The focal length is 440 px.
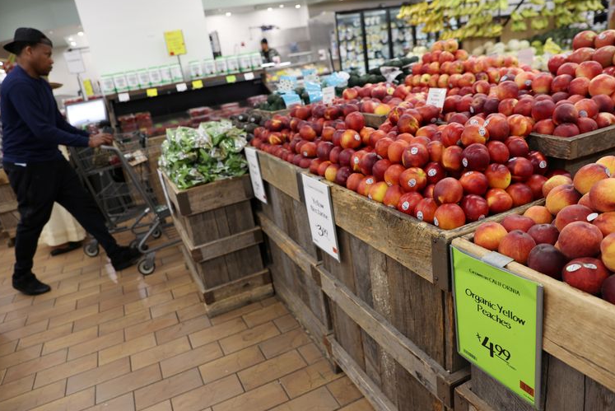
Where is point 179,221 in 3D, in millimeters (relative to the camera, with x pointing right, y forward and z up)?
(-1012, 3486, -130)

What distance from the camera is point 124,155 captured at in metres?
3.98

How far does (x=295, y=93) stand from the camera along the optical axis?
374cm

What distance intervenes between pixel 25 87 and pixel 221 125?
4.82 feet

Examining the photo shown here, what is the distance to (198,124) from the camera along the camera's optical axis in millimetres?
4909

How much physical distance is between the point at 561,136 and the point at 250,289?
2258 millimetres

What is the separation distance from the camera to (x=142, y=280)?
382 centimetres

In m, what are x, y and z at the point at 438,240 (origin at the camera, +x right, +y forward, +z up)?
(0.36, 1.23, -0.10)

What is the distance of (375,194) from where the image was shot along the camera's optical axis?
63.8 inches

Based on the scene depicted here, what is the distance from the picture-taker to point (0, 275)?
444 centimetres

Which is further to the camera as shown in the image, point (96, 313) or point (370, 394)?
point (96, 313)

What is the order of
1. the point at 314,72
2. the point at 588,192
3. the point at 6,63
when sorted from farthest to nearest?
the point at 6,63
the point at 314,72
the point at 588,192

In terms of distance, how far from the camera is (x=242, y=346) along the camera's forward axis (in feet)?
8.90

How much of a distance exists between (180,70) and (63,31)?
6.16 metres

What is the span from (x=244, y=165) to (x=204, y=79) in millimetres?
2840

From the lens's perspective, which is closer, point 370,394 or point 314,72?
point 370,394

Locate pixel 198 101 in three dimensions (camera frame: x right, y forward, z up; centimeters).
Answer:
(-148, 605, 141)

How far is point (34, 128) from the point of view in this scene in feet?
10.7

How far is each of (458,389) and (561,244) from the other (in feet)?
1.99

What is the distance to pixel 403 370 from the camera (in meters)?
1.70

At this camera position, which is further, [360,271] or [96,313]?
[96,313]

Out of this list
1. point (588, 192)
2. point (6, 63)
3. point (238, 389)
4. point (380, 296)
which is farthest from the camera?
point (6, 63)

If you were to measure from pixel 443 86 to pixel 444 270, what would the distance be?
1918 mm
